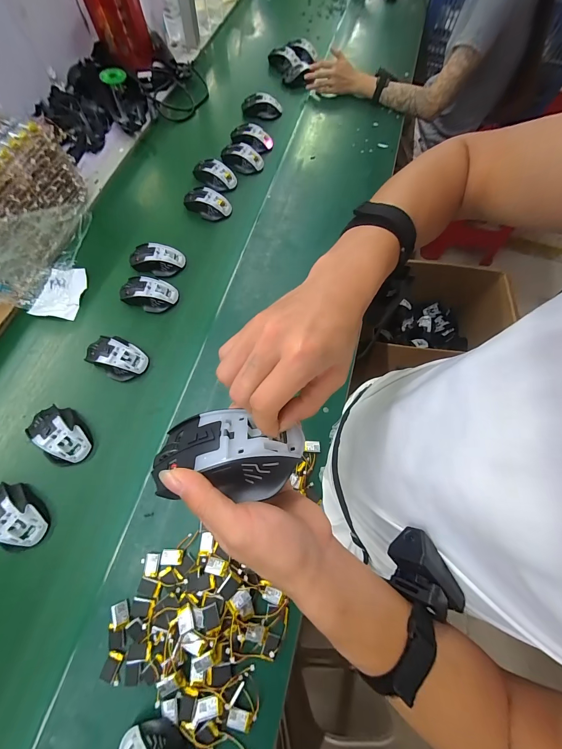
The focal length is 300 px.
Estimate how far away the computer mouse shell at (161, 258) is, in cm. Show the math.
Edges: (131, 253), (185, 267)
True size ≈ 12.3 cm
Apparent size = √((185 − 131)² + (267 − 253)²) = 56 px
Distance from the camera = focal length × true size ÷ apparent size = 300 × 12.3 ÷ 56 = 65.9 cm
